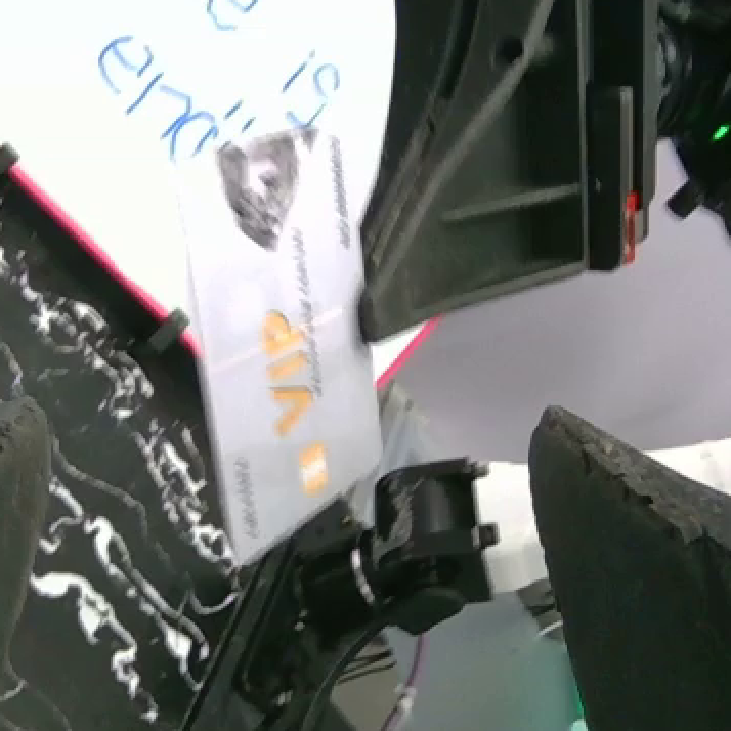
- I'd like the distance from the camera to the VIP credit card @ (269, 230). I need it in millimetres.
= 182
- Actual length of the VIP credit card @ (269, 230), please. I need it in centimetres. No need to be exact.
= 8
